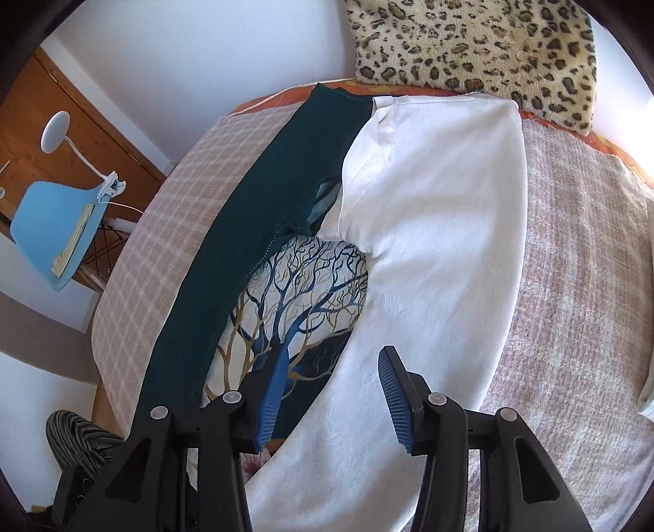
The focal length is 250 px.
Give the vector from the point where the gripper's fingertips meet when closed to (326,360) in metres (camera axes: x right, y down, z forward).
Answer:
(-0.003, 0.013, 0.029)

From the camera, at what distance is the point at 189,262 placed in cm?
25.7

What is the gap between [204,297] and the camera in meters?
0.211

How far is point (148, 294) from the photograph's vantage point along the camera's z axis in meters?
0.273

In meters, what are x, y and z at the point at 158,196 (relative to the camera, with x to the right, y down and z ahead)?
(-0.351, -0.180, 0.407)

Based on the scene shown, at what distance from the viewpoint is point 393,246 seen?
0.163m

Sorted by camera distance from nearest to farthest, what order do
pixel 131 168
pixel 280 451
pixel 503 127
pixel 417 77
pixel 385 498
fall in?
pixel 385 498 → pixel 280 451 → pixel 503 127 → pixel 417 77 → pixel 131 168

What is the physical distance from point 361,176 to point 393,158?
4.7 centimetres

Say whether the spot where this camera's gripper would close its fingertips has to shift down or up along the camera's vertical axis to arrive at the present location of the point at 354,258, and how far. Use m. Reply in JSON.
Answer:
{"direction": "up", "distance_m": 0.055}

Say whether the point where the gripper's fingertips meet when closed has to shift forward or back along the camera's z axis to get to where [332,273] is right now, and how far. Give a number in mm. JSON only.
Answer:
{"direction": "forward", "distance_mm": 52}

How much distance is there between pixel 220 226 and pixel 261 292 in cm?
10.3

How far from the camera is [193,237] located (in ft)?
0.899

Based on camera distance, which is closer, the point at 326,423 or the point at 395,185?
the point at 326,423

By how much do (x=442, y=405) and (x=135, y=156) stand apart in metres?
1.795

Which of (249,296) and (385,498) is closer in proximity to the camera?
(385,498)

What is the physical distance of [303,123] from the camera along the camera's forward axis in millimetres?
274

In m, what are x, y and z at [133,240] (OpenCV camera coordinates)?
(-0.387, -0.087, 0.380)

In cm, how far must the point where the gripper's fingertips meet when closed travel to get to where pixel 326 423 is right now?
4.8

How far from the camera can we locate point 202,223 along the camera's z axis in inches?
11.02

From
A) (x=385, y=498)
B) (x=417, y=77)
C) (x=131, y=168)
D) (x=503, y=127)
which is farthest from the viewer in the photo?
(x=131, y=168)

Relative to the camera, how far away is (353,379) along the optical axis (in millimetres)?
141

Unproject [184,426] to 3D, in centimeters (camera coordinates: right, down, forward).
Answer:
(-4.8, 4.7, 6.3)

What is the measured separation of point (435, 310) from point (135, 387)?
329 mm

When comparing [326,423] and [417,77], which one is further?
[417,77]

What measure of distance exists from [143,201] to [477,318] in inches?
67.68

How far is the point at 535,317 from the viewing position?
122 millimetres

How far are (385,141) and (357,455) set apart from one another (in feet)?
0.801
